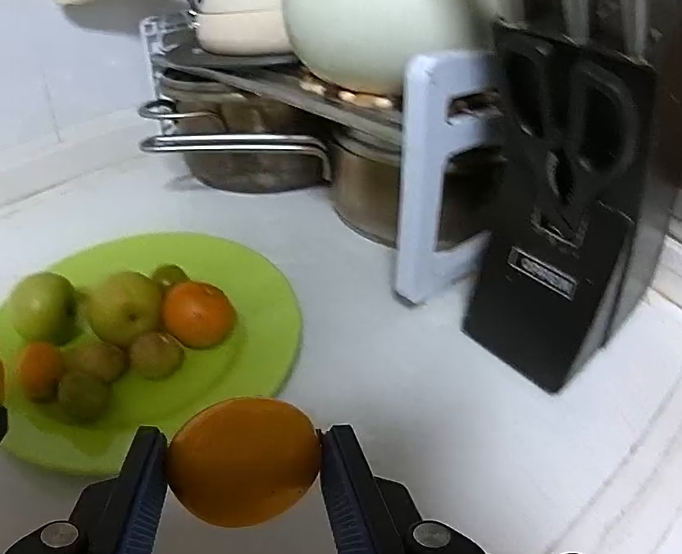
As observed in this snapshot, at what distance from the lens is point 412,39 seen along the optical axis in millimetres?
270

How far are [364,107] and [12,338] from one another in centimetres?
28.2

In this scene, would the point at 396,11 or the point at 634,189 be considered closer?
the point at 634,189

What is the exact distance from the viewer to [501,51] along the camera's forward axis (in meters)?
0.212

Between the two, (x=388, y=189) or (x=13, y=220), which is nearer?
(x=388, y=189)

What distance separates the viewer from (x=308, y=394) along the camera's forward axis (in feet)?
0.939

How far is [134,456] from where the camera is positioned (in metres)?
0.097

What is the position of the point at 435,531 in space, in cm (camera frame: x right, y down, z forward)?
(1.8, 4.3, 7.9)

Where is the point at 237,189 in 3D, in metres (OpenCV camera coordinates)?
(-0.100, -0.086, 0.484)

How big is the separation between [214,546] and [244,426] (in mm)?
135

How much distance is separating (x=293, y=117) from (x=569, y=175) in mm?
273

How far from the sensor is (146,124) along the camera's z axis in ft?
1.834

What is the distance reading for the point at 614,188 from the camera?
21.6 cm

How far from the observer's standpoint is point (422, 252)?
1.020 ft

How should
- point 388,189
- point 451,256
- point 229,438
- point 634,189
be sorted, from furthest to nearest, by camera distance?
point 388,189, point 451,256, point 634,189, point 229,438

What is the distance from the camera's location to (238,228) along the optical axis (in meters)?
0.434

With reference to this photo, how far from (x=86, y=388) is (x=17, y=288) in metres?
0.099

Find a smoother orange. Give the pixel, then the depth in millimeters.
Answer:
(243, 460), 107 millimeters
